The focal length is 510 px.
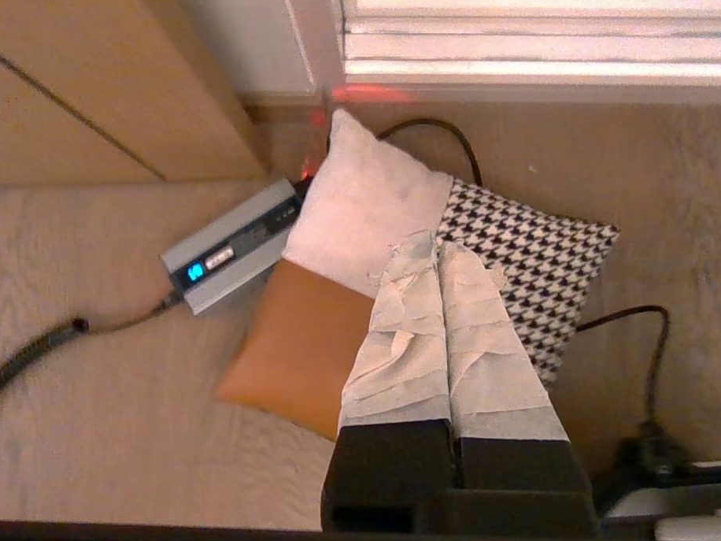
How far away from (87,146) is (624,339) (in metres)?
0.777

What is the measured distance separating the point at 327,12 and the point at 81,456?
0.694 m

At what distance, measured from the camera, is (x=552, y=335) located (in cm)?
63.9

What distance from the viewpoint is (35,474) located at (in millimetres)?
758

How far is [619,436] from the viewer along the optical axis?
721mm

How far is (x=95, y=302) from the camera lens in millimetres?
783

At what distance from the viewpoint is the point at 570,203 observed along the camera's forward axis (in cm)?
77.0

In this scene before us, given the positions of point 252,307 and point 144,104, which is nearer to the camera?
point 144,104

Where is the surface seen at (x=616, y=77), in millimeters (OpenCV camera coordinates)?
(373, -280, 728)

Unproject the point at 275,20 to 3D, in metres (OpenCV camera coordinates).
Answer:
(-0.095, -0.280, 0.578)

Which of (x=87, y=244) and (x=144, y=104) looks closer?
(x=144, y=104)

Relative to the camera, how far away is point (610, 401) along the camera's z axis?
2.391ft

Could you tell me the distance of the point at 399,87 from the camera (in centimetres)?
76.5

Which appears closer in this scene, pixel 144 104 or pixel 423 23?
pixel 144 104

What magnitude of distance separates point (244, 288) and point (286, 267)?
0.366 ft

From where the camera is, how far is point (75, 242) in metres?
0.796

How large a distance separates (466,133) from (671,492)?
54.6 cm

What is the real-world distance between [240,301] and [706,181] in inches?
28.95

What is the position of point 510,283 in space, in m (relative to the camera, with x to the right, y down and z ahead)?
(0.187, 0.016, 0.633)

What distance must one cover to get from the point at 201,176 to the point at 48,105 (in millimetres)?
243

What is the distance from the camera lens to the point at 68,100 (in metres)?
0.528
